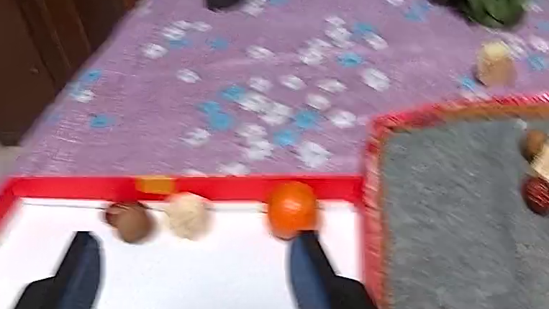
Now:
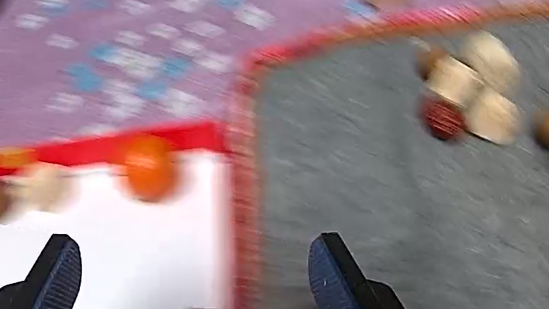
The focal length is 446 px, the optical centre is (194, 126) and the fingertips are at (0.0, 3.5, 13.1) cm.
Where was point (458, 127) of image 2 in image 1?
out of view
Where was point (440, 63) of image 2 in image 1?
[539, 145]
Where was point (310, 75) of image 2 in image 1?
[430, 142]
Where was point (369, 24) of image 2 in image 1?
[478, 100]
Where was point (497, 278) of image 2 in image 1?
out of view
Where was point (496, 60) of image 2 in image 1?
out of view
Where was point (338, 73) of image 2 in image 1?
[454, 143]
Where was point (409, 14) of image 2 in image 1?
[511, 94]
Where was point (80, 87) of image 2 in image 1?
[211, 124]
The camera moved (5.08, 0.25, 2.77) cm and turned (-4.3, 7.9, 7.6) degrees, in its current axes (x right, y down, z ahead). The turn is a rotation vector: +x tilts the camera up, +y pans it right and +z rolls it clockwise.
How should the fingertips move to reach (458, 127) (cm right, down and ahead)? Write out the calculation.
Match in image 1: out of view, so can't triangulate
Depth by eye ~ 20.6 cm
Right of the camera ~ 14.0 cm
Down from the camera ~ 0.1 cm
From the fingertips = (right, down, depth) - fingertips = (14.0, 0.1, 20.6) - (0.0, 3.5, 13.1) = (14.0, -3.4, 7.5) cm
Is that point where the fingertips would close? no
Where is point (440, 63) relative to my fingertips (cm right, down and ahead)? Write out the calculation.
Match in image 1: (539, 145)
Lens distortion: too large to triangulate
Depth by eye ~ 23.1 cm
Right of the camera ~ 14.5 cm
Down from the camera ~ -3.7 cm
From the fingertips = (right, down, depth) - fingertips = (14.5, -3.7, 23.1) - (0.0, 3.5, 13.1) = (14.5, -7.2, 10.0) cm
Is that point where the fingertips would close? no
